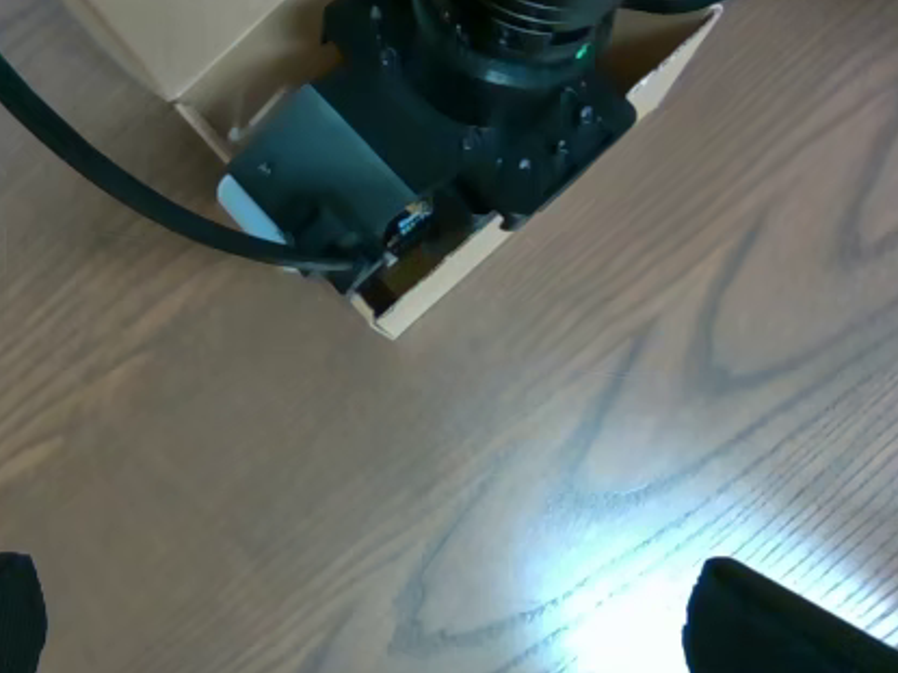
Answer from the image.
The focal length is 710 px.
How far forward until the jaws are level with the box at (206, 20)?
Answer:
Around 0.28 metres forward.
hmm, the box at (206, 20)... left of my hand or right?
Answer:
Left, judging by the image.
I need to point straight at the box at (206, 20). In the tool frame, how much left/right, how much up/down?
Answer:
You'd move 0.07 metres left and 0.06 metres up.
